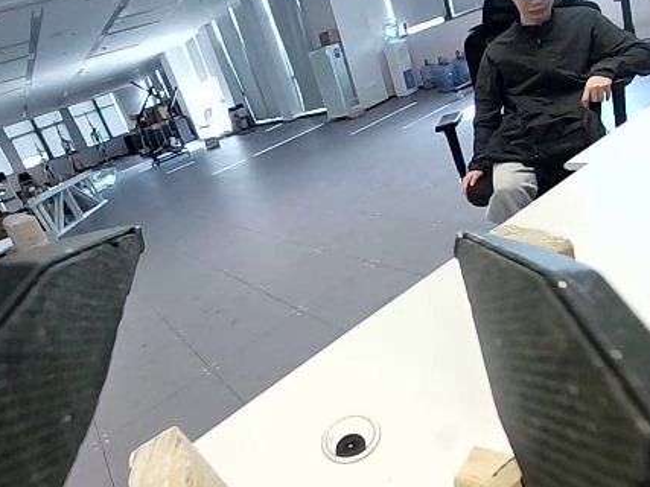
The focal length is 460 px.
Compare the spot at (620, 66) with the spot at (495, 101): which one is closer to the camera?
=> the spot at (620, 66)
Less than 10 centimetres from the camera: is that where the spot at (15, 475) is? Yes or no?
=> yes
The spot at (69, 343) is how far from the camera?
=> 6.9 centimetres
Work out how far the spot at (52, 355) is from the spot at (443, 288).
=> 60.1 centimetres
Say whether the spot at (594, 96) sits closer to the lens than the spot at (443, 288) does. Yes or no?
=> no
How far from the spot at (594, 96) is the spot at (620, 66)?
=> 16.1 centimetres
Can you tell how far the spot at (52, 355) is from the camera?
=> 6.6 centimetres
